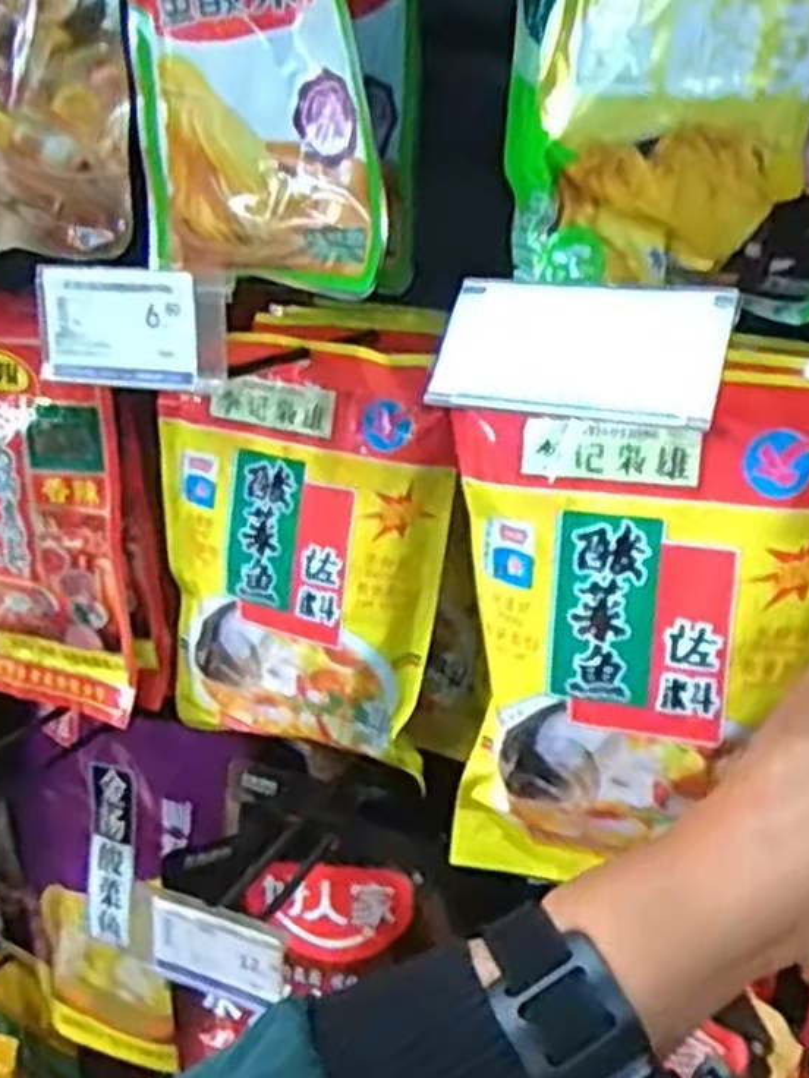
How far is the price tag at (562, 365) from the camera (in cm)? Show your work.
Edge pixels: (442, 337), (725, 361)
True size ≈ 7.9 cm
Apparent size = √((725 − 442)² + (361 − 337)²) = 284 px
Focal length ≈ 1070 px
Depth = focal length × true size ÷ apparent size = 1070 × 7.9 ÷ 284 = 29.8 cm
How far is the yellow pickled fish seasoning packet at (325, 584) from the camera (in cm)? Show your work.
Edge pixels: (311, 340), (313, 743)
True size ≈ 19.8 cm
Apparent size = √((313 − 311)² + (743 − 340)²) = 403 px
Depth = focal length × true size ÷ apparent size = 1070 × 19.8 ÷ 403 = 52.6 cm
